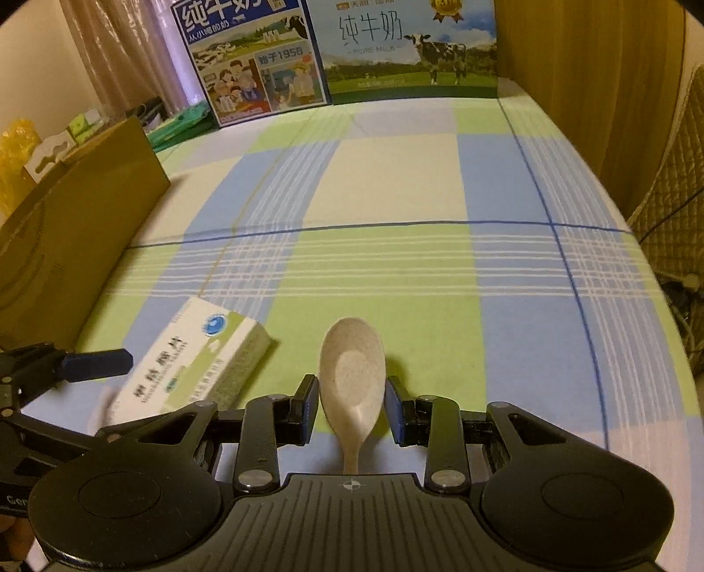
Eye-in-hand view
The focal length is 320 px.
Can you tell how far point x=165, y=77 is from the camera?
1.150 m
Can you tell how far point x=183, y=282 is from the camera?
0.281 m
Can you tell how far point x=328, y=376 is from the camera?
0.143 m
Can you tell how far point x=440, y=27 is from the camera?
0.341 m
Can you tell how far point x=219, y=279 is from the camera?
0.273 m
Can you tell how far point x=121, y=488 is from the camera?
0.044 m
